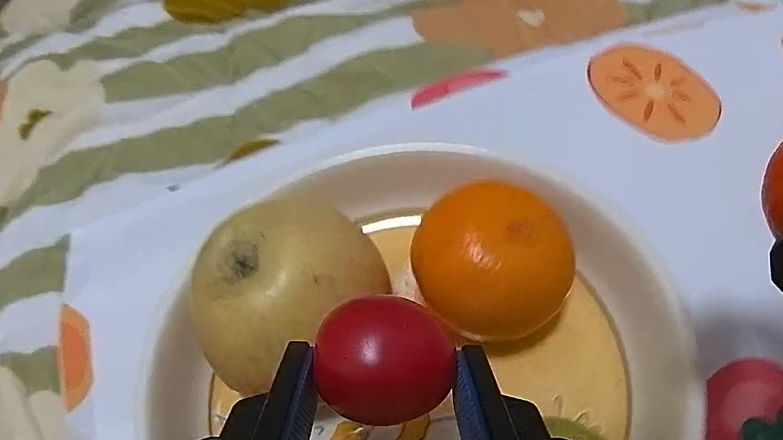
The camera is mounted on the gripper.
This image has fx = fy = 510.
the red tomato @ (382, 357) grasp width = 0.032 m
the orange fruit @ (492, 258) camera depth = 0.155 m
